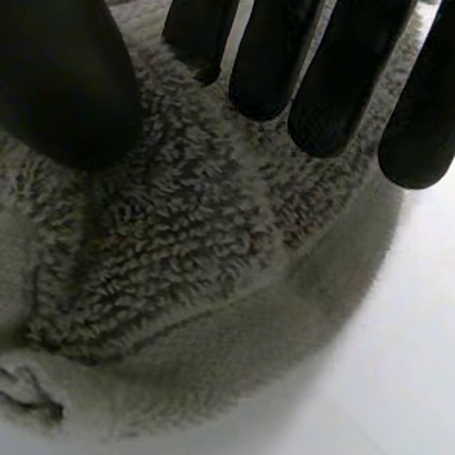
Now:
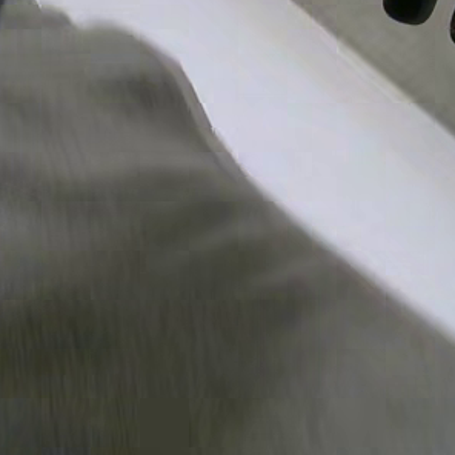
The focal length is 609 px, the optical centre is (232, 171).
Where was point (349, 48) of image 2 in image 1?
out of view
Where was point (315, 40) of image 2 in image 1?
out of view
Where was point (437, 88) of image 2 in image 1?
out of view
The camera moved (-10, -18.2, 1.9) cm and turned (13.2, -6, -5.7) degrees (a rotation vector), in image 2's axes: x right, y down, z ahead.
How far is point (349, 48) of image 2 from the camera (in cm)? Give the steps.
Same point in image 1: out of view, so can't triangulate
Depth by eye ≈ 72.5 cm
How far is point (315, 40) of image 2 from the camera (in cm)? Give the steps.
Same point in image 1: out of view, so can't triangulate
Depth by eye ≈ 67.7 cm
